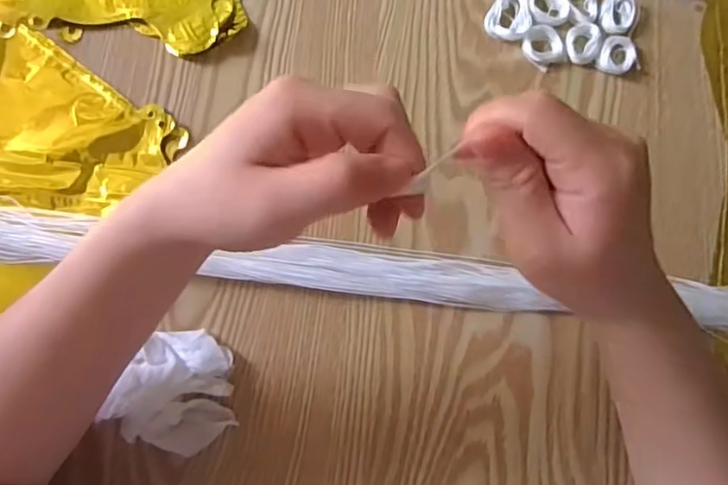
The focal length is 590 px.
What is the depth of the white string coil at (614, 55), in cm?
41.2
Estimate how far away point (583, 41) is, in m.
0.411
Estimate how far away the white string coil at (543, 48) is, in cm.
41.4
